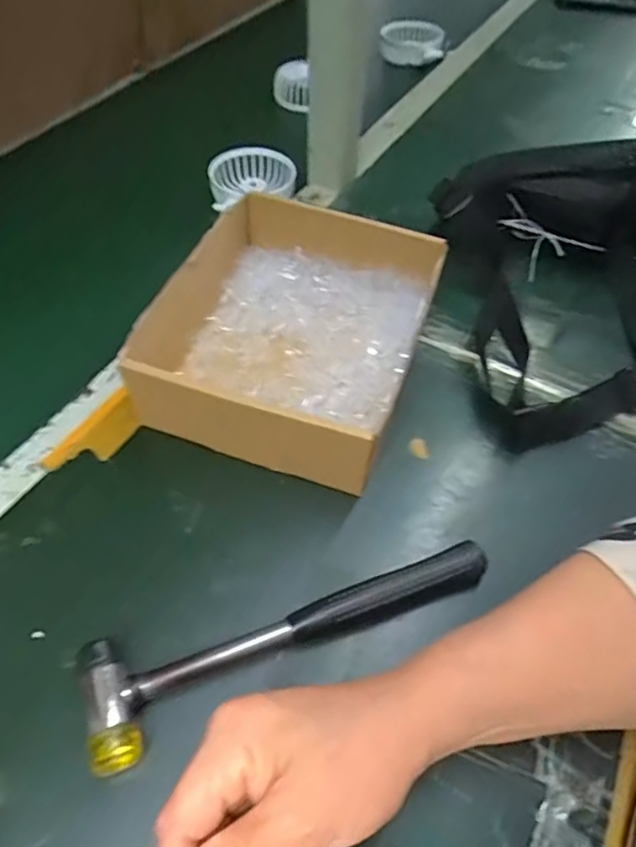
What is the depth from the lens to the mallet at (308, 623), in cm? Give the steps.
Edges: (87, 757), (478, 546)
Physical size across the view ≈ 25.0 cm
Size in pixels = √((478 - 87)² + (757 - 546)²) = 444 px
Focal length ≈ 580 px
Distance from the camera = focal length × physical size / size in pixels = 580 × 25.0 / 444 = 32.7 cm
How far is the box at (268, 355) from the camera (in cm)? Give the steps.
Edges: (139, 318), (395, 406)
Physical size across the view ≈ 20.3 cm
Size in pixels = √((395 - 139)² + (406 - 318)²) = 271 px
Distance from the camera = focal length × physical size / size in pixels = 580 × 20.3 / 271 = 43.4 cm
